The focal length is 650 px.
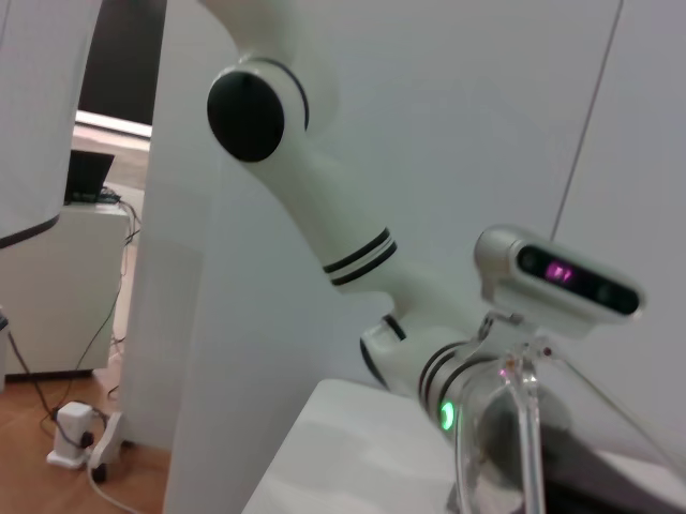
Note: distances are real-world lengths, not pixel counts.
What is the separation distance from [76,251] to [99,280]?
0.123 m

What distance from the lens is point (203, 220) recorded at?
154.9cm

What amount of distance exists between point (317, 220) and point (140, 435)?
1.467m

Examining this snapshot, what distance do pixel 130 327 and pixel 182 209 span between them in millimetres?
348

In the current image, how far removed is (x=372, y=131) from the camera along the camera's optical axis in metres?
0.726

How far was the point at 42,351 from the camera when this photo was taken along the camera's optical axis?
2056mm

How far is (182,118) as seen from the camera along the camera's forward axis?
1.500 m

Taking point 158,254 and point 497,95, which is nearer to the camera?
point 497,95

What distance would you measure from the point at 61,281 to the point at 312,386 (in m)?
1.496

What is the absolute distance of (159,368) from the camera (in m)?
1.672

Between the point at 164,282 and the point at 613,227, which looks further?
the point at 164,282

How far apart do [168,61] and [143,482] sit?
3.457ft

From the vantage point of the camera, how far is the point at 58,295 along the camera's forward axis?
2.034m

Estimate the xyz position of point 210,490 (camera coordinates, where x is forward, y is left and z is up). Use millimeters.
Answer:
(847, 181, -301)

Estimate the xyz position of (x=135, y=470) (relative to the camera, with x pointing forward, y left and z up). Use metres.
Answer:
(1.732, 0.568, -0.560)

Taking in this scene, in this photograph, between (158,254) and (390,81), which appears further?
(158,254)

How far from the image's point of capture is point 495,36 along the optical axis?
2.263 ft

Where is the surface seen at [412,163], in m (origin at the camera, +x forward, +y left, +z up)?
(0.728, -0.069, 0.108)

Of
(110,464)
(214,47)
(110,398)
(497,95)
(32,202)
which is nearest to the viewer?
(32,202)

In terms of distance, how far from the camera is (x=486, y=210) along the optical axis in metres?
0.730

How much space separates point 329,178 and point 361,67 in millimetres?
303

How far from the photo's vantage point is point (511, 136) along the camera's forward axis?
710 millimetres

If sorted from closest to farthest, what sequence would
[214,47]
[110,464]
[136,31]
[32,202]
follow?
1. [32,202]
2. [214,47]
3. [110,464]
4. [136,31]
